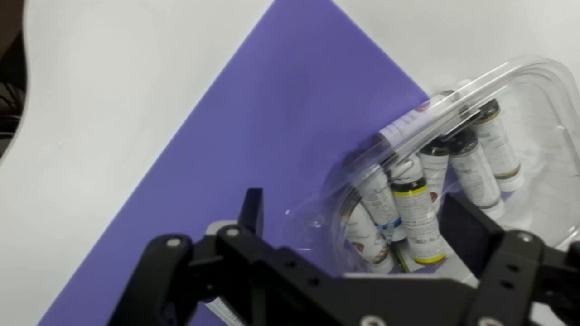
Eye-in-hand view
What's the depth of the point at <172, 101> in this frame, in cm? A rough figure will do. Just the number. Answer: 21
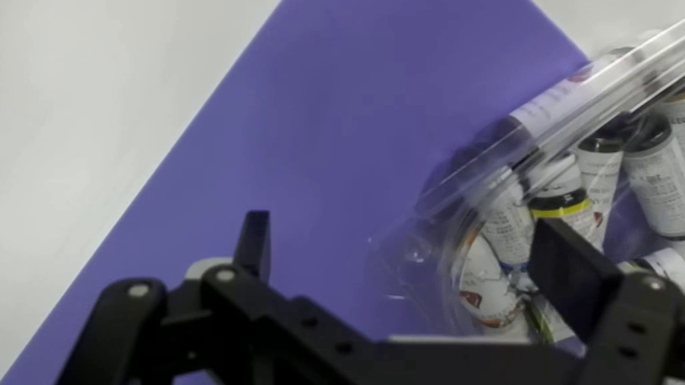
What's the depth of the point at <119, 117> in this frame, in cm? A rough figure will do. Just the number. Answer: 20
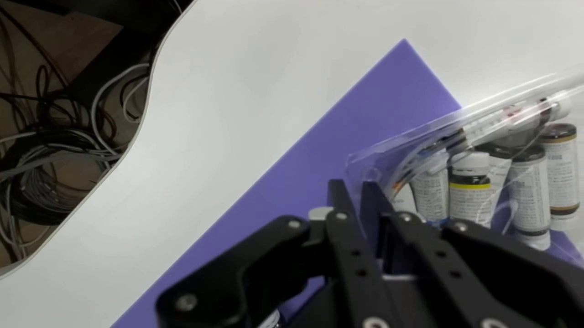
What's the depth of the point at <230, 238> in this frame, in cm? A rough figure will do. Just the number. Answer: 25
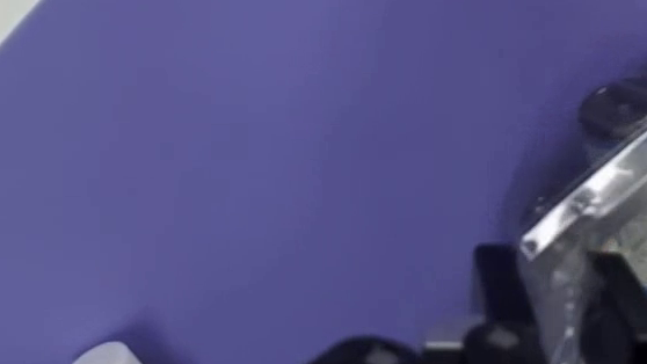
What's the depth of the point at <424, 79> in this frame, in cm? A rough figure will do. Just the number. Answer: 22
